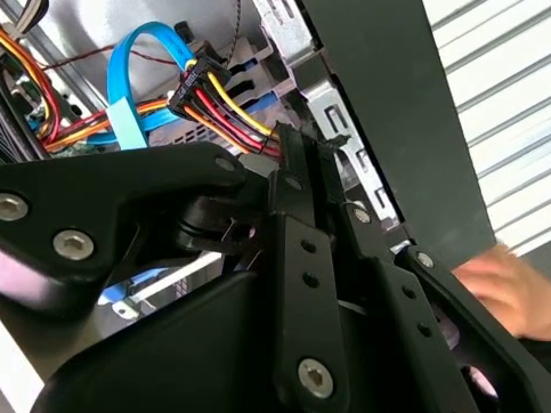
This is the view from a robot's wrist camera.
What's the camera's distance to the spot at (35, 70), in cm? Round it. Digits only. 21
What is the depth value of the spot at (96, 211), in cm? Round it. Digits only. 8
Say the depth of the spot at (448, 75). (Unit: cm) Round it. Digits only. 36
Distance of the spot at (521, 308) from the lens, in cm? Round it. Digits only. 45
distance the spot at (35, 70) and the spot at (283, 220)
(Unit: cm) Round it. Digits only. 17
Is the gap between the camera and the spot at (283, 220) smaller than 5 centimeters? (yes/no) no
